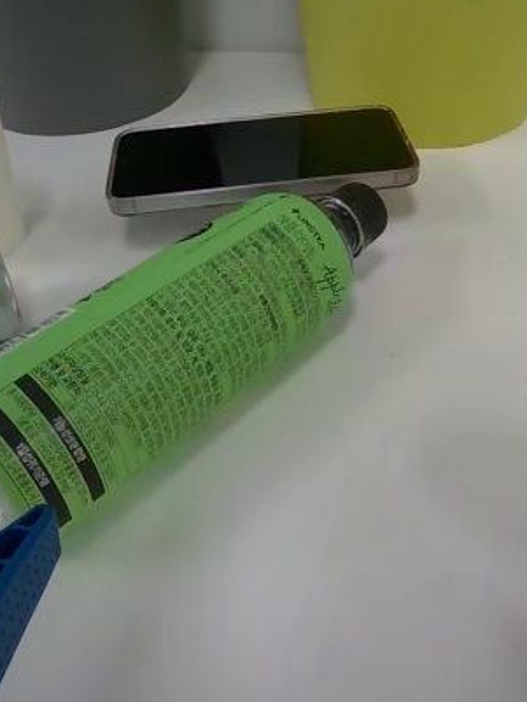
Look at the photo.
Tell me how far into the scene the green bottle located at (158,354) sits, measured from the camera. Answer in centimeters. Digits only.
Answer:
23.3
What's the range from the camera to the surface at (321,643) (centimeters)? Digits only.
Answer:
21.1
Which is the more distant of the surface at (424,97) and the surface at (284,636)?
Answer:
surface at (424,97)
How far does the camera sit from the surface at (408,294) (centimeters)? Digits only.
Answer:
32.8
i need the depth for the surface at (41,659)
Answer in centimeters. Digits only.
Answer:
21.7
